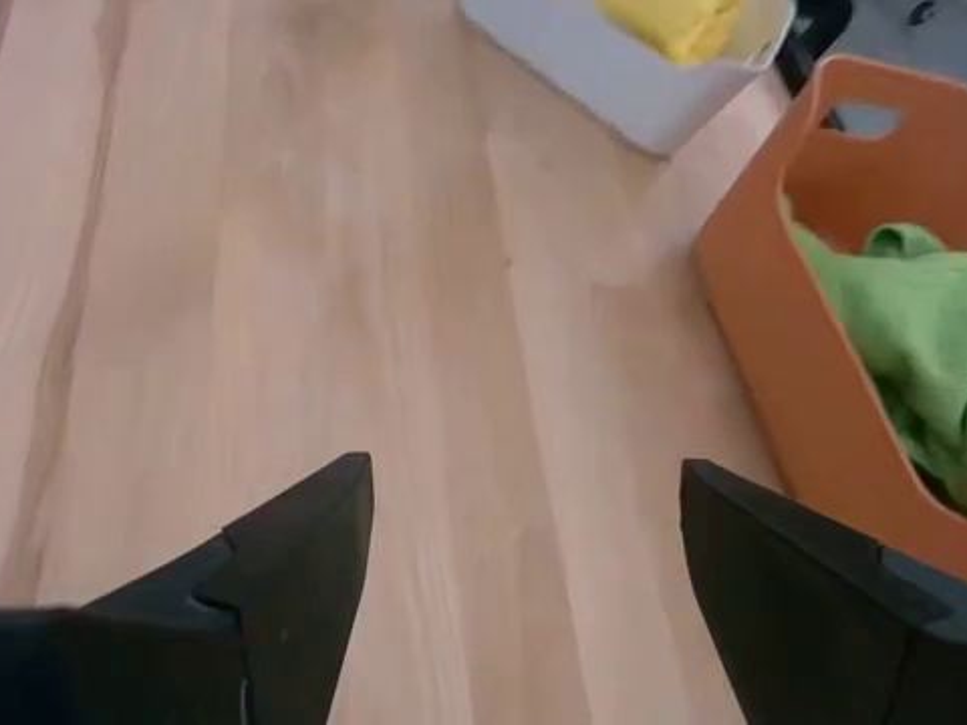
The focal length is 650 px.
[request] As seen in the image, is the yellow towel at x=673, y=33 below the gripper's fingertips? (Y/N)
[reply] N
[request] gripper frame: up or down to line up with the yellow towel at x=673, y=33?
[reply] up
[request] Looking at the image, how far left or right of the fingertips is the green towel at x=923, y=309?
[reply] right: 7.7 inches
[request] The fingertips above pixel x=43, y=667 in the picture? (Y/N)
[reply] Y
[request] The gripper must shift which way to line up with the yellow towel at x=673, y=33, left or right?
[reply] right
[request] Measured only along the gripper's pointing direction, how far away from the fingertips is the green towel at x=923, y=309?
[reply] approximately 7.5 inches
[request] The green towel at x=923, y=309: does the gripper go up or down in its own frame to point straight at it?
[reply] down
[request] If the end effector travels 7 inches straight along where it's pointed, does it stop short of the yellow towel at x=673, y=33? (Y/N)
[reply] Y
